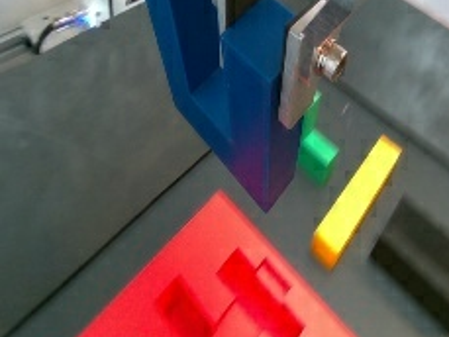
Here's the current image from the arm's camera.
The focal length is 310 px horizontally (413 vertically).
How much length does the yellow bar have? Tell me briefly.

I make the yellow bar about 20.9 centimetres.

How far away from the viewer does the red board sit? Tell me briefly.

It's about 34.1 centimetres away.

Give the 3D distance separating the yellow bar located at (338, 228) and the red board located at (218, 306). Tell me briefly.

My estimate is 18.5 centimetres.

